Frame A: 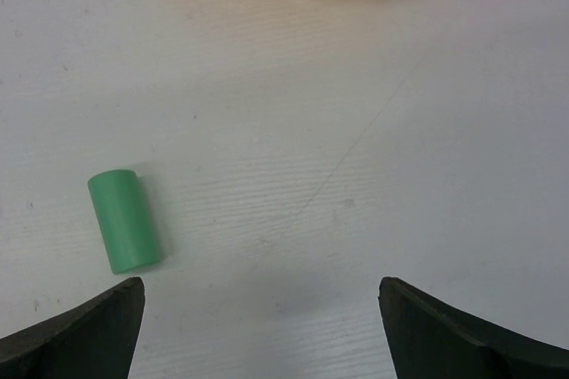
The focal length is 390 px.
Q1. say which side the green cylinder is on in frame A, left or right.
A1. Left.

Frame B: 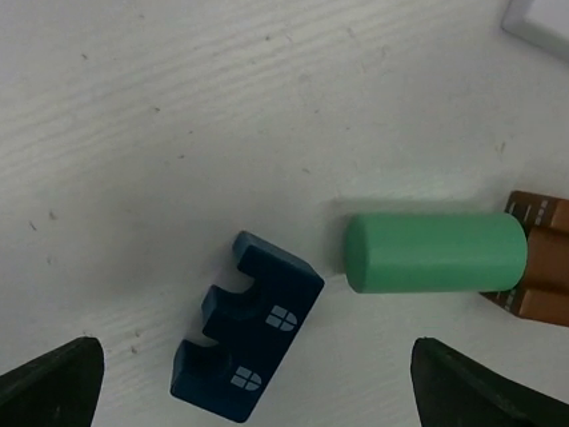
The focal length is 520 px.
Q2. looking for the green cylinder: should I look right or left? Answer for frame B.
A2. Right.

